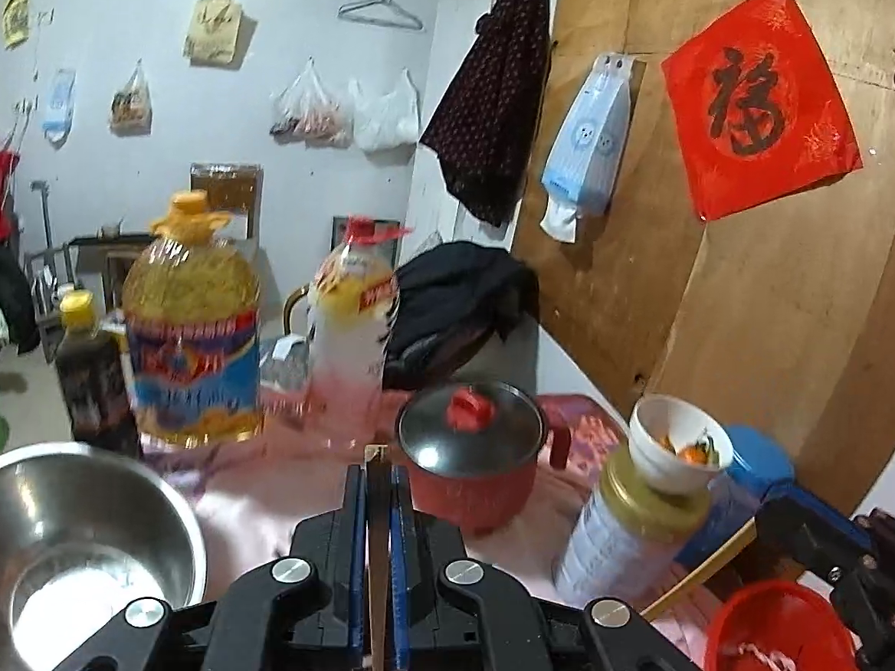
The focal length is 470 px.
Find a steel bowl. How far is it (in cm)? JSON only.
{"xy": [40, 547], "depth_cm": 38.2}
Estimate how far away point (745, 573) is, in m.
0.48
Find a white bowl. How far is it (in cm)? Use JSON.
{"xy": [658, 415], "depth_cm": 43.2}
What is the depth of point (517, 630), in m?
0.06
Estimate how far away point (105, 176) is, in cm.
208.9
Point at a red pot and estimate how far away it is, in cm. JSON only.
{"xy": [471, 440], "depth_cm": 48.7}
